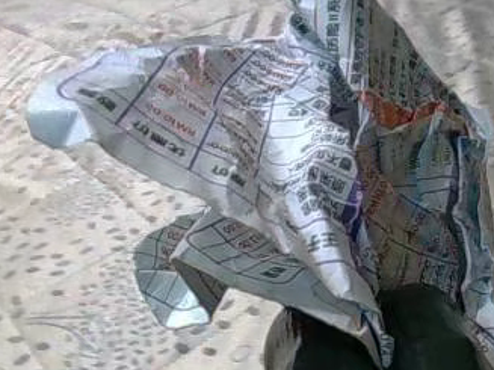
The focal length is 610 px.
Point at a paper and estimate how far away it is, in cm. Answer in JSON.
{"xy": [331, 156], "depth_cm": 9.5}
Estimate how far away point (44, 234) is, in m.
0.388
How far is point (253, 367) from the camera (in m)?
0.279
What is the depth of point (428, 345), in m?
0.071
